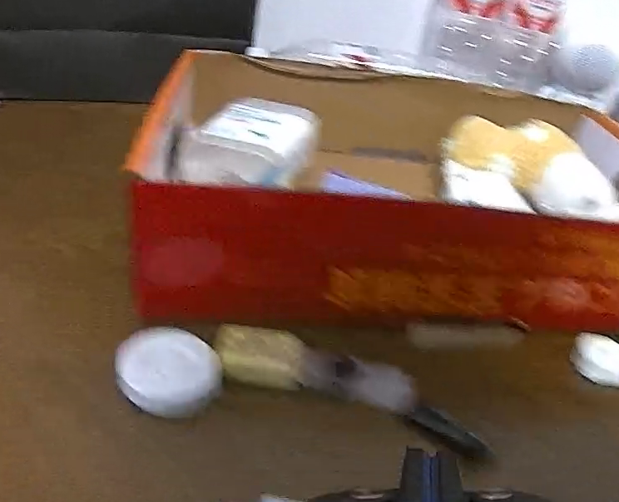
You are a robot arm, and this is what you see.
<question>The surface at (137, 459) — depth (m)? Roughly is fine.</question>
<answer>0.21 metres</answer>
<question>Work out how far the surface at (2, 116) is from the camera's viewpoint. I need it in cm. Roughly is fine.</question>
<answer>48 centimetres</answer>
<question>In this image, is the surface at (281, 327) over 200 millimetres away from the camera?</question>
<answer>yep</answer>
